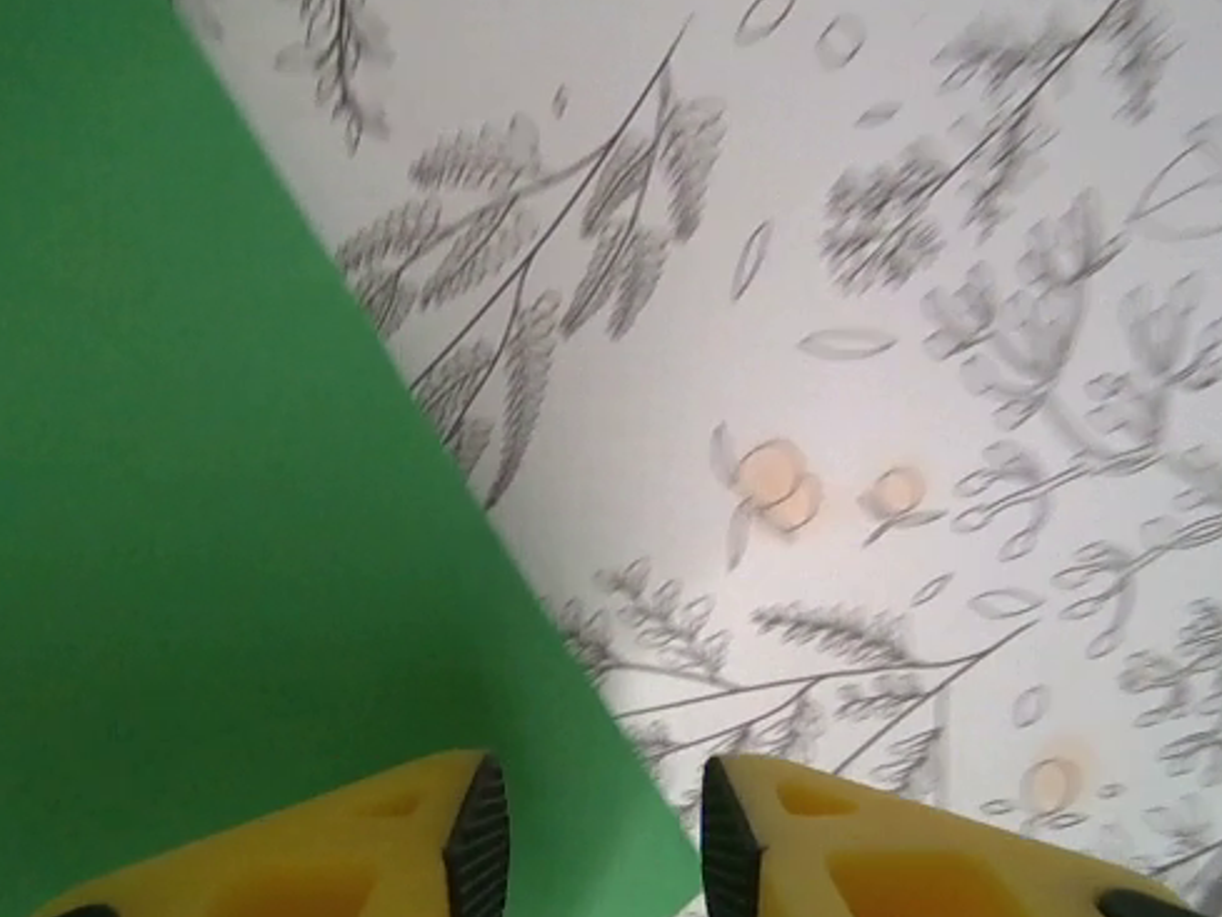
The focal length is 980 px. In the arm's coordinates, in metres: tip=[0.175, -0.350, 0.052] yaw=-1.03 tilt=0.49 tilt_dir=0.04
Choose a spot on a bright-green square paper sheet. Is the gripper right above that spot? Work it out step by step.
Bright-green square paper sheet: pixel (143, 570)
Where the gripper would land: (537, 694)
Gap right in the image ~ -0.048 m
Gap up in the image ~ 0.019 m
Image right, in the arm's axes = (cos(yaw), sin(yaw)) = (cos(-1.03), sin(-1.03)) = (0.515, -0.857)
Image up, in the arm's axes = (-sin(yaw), cos(yaw)) = (0.857, 0.515)
Move = gap right * image right + gap up * image up = -0.048 * (0.515, -0.857) + 0.019 * (0.857, 0.515) = (-0.008, 0.051) m
New position = tip + move = (0.175, -0.350) + (-0.008, 0.051) = (0.167, -0.299) m
Distance to move = sqrt((-0.008)**2 + 0.051**2) = 0.052 m
Lined up (within 0.02 m)? 0.052 >= 0.02, so no
